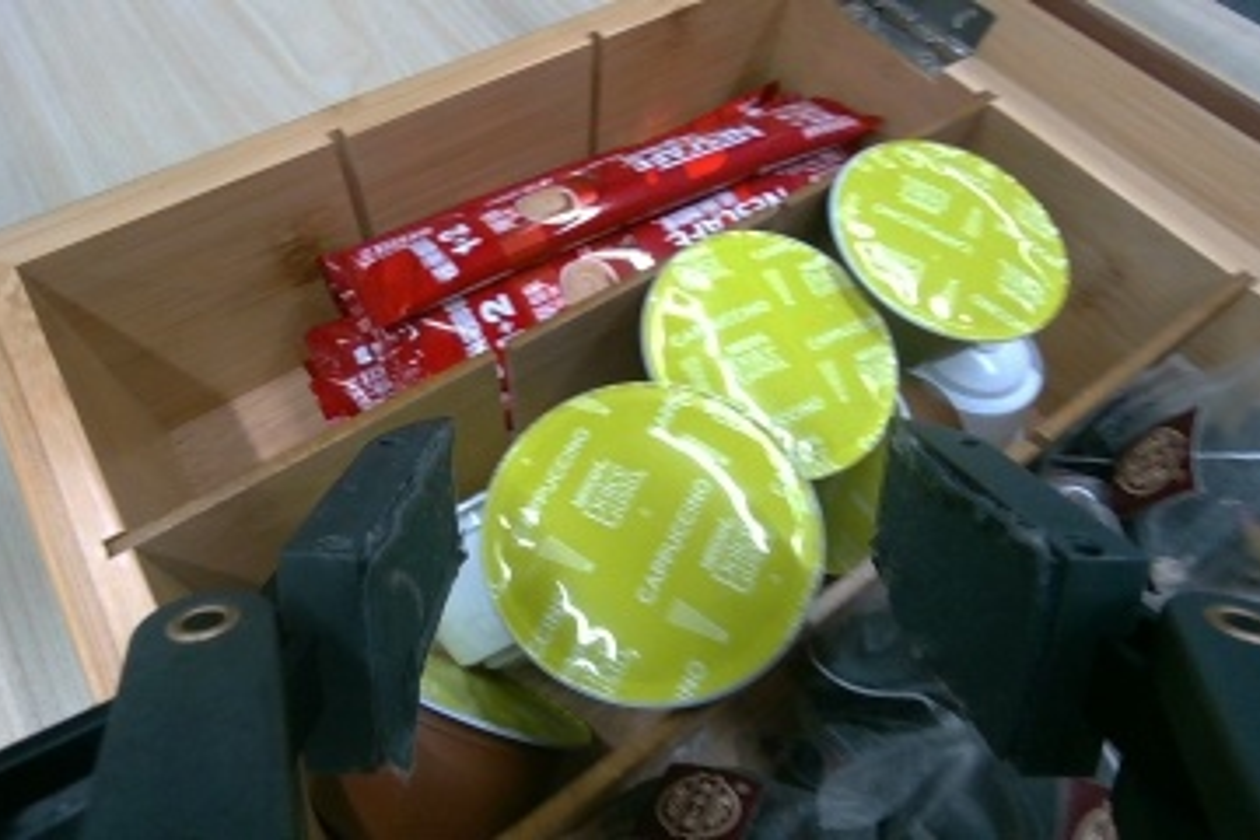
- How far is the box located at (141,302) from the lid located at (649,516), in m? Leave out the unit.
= 0.128
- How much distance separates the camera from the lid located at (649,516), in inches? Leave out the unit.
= 4.6
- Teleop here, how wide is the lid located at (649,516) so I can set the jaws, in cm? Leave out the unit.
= 5.2
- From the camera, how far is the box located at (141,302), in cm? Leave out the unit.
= 16.8
